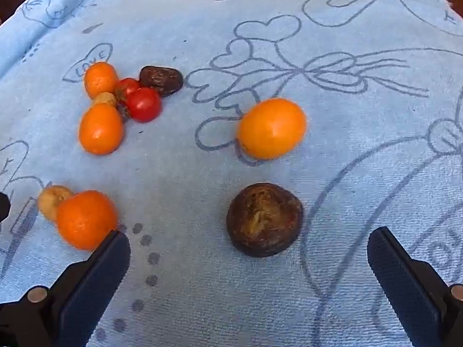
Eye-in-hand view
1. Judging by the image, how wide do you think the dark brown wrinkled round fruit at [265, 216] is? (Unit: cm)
3.9 cm
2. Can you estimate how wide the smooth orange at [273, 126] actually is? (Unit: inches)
1.7 in
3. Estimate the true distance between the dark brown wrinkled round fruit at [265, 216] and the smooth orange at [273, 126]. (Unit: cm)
5.7 cm
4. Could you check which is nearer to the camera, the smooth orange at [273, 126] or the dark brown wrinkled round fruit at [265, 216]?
The dark brown wrinkled round fruit
